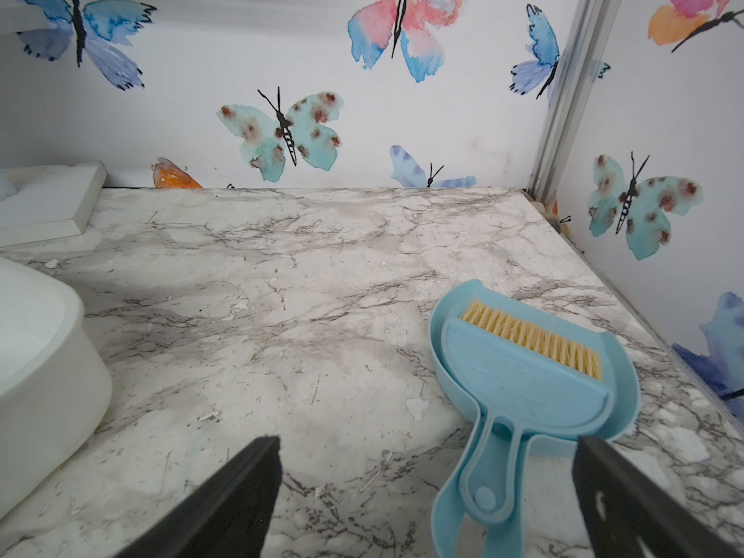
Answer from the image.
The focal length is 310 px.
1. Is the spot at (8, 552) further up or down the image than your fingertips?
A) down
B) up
A
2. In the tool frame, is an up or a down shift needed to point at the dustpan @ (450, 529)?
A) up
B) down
B
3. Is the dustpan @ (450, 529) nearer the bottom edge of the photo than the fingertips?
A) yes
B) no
A
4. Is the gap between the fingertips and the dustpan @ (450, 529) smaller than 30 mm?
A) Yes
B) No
B
